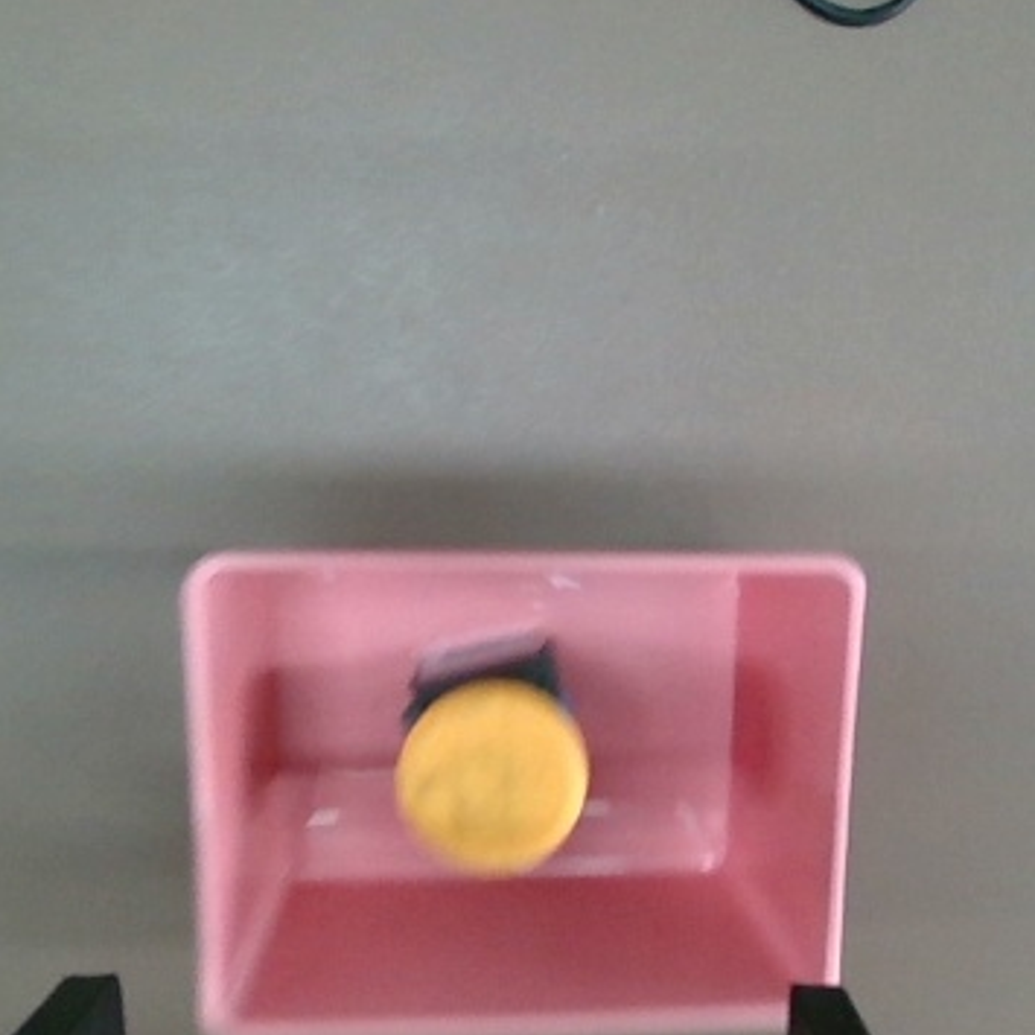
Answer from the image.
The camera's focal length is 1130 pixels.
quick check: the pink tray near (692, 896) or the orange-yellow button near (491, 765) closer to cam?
orange-yellow button
